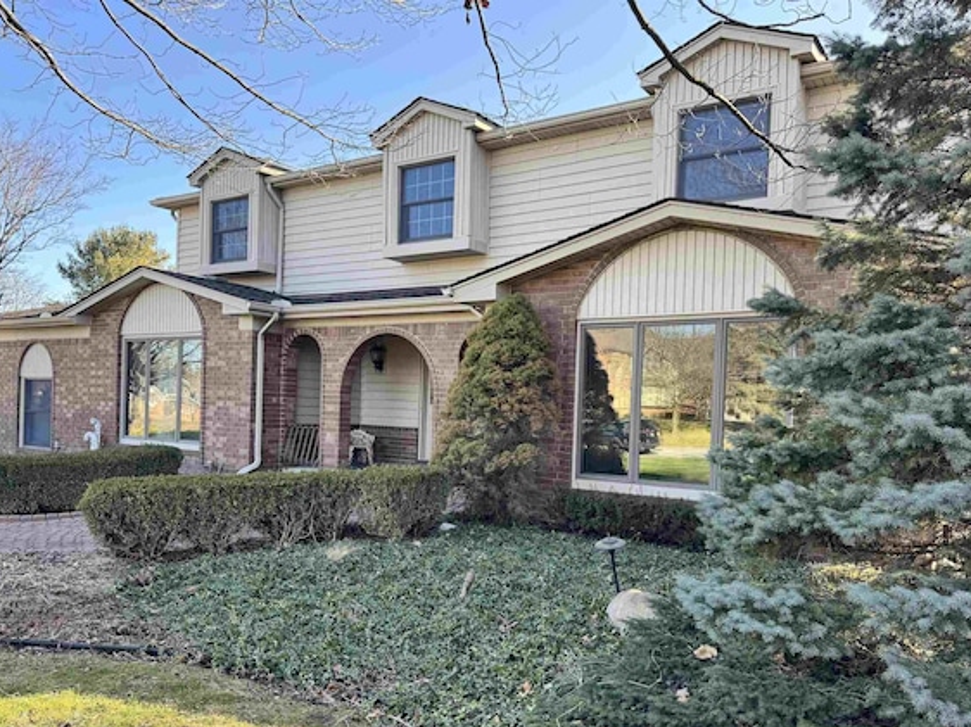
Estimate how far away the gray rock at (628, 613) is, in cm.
483.8
